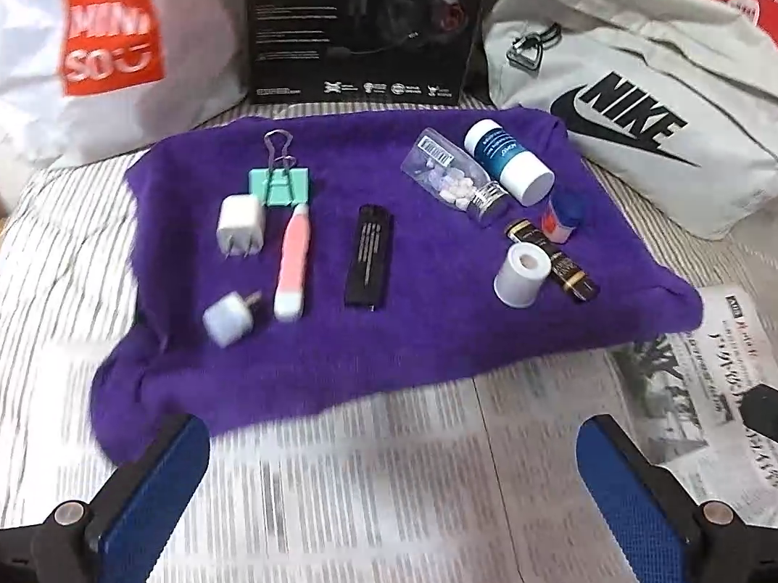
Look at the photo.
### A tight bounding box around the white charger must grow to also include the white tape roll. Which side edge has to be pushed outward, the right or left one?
right

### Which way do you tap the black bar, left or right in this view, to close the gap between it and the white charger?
left

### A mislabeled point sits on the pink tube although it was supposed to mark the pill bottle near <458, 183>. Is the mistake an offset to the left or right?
left

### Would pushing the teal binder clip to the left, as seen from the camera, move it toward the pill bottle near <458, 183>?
no

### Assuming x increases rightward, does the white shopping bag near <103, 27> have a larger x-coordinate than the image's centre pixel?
no

